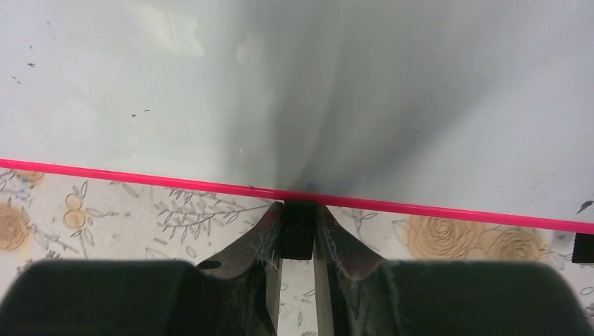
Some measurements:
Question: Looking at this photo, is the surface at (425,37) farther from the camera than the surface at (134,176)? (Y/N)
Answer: N

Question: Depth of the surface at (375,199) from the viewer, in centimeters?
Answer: 15.4 centimetres, roughly.

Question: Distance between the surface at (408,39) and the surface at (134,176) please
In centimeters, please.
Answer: About 15.6 centimetres, straight-line.

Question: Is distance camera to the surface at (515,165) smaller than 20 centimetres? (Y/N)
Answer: Y

